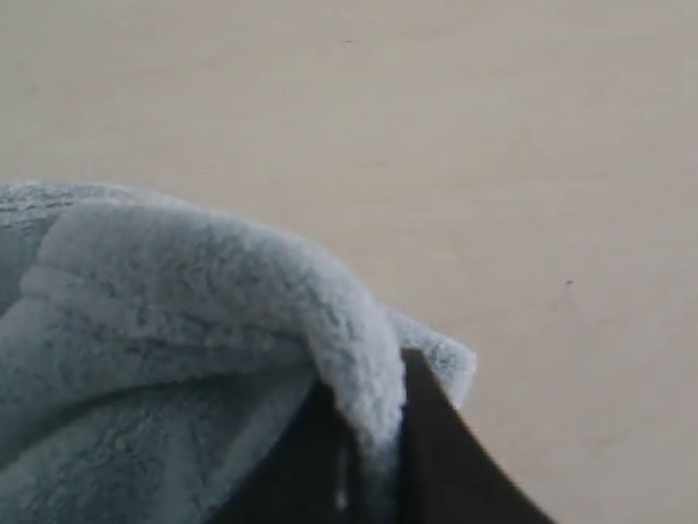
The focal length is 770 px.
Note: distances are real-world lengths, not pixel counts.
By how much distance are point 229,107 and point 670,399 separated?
0.682ft

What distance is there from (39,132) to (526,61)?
0.670 feet

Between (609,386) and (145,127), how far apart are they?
0.207 m

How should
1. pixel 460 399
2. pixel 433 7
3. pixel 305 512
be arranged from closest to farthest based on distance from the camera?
pixel 305 512 < pixel 460 399 < pixel 433 7

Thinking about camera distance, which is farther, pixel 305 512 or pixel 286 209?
pixel 286 209

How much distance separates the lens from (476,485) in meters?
0.081

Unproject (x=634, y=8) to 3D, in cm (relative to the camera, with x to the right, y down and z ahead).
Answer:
(13.2, -11.7, 34.7)

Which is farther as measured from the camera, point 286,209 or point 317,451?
point 286,209

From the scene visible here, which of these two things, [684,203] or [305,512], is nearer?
[305,512]

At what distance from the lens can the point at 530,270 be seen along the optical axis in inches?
12.09

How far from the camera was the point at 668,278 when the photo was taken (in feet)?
1.022

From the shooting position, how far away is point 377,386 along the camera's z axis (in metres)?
0.103

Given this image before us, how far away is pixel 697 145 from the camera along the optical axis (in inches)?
12.99

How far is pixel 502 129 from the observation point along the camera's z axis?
324mm

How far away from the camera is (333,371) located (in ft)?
0.345

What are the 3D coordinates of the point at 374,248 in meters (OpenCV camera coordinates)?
(0.010, -0.005, 0.304)

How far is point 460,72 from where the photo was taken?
12.97 inches

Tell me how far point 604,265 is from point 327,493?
0.255 m

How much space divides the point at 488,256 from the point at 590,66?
10.4 centimetres

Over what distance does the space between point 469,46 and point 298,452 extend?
0.913ft

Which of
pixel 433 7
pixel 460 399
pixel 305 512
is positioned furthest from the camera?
pixel 433 7

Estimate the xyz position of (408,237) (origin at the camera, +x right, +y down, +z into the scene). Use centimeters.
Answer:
(2.4, -1.0, 30.6)

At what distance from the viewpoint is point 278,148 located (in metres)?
0.312
